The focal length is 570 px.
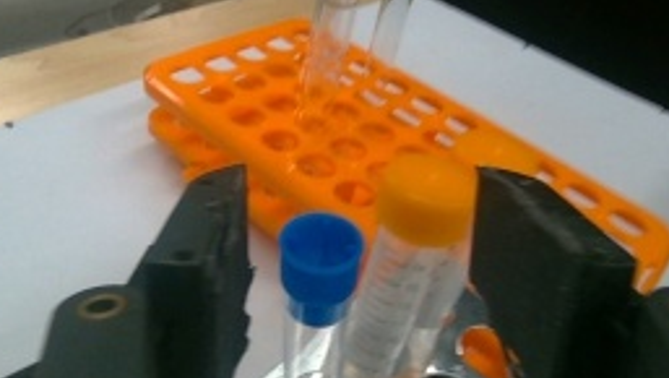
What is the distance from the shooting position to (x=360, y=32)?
0.470m

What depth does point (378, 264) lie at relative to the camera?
130 millimetres

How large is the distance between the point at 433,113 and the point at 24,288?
8.30 inches

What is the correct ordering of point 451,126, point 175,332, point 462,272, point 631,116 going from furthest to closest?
point 631,116
point 451,126
point 462,272
point 175,332

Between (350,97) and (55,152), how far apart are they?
159mm

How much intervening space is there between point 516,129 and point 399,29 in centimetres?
15.0

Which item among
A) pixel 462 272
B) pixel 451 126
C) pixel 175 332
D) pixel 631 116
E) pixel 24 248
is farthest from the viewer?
pixel 631 116

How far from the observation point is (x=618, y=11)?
101.3 cm

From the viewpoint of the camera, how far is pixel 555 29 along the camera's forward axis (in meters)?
1.101

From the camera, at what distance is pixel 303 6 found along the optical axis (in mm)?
539

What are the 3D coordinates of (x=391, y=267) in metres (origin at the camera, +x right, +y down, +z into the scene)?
(0.013, 0.018, 0.127)

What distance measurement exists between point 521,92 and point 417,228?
0.352m

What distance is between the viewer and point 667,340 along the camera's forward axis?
0.208 feet

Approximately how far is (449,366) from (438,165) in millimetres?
61

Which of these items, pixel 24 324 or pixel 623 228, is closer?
pixel 24 324

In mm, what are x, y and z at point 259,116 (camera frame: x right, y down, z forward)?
(-37, -35, 271)

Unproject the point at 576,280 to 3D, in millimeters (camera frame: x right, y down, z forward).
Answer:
(31, 12, 73)

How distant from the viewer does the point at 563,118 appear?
41.9 centimetres

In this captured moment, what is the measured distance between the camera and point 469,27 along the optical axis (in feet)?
1.677

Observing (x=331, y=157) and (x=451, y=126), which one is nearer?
(x=331, y=157)

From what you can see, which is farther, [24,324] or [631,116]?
[631,116]

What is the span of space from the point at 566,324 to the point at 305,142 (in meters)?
0.193

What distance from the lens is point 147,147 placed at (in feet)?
1.018
